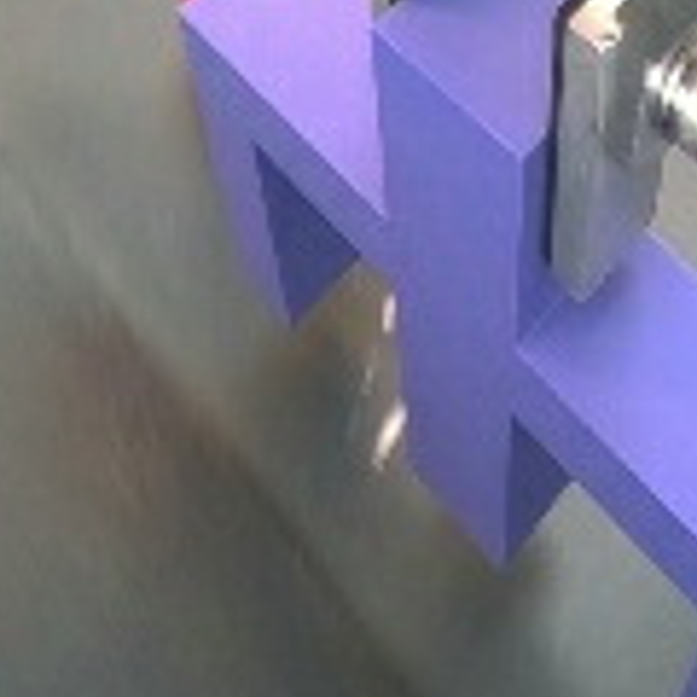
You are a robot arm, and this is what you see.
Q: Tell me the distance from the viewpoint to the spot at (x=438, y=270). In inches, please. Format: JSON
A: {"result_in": 5.9}
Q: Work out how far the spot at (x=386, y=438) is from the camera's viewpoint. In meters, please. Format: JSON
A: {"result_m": 0.247}
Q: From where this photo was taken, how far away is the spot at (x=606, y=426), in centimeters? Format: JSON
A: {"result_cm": 13.5}
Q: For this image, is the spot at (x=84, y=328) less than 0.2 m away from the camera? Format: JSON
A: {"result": false}
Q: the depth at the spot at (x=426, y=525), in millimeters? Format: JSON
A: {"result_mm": 236}
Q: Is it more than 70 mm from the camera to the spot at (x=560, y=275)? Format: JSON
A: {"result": true}
